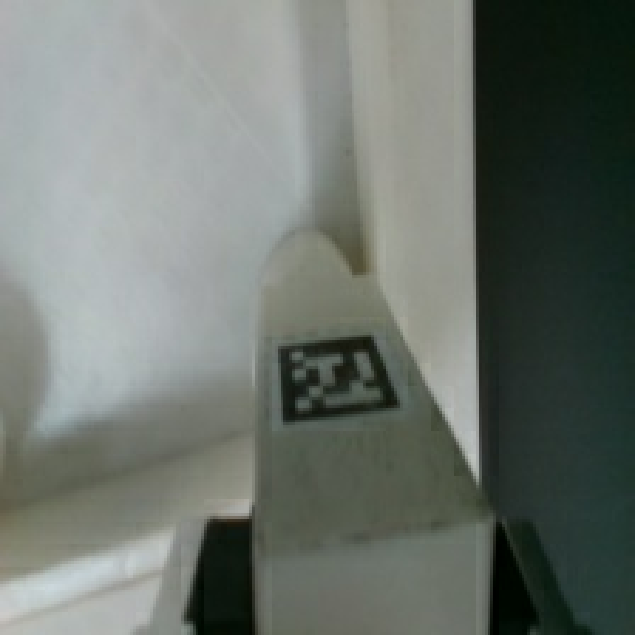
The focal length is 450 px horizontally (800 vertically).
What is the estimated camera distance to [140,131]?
133 mm

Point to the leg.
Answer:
(355, 426)

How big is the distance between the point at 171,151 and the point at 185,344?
35mm

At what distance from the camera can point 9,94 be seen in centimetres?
12.8

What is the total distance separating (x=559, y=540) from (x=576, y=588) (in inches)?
0.65

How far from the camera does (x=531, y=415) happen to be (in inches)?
6.47

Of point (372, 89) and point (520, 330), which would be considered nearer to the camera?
point (372, 89)

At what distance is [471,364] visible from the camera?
0.126 meters

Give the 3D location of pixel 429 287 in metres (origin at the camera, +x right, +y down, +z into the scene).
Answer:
(0.029, -0.004, 0.121)

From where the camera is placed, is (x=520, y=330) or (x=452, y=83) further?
(x=520, y=330)

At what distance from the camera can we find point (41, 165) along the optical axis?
132 mm

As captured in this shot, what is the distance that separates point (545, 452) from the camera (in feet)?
0.550

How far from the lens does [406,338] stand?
12.4 centimetres

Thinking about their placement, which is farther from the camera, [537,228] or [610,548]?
[610,548]

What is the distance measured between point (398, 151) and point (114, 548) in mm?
101

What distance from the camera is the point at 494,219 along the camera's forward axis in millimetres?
150

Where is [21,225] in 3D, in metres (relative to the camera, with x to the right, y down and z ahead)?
(-0.090, -0.015, 0.135)

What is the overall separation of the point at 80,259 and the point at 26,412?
0.035 metres
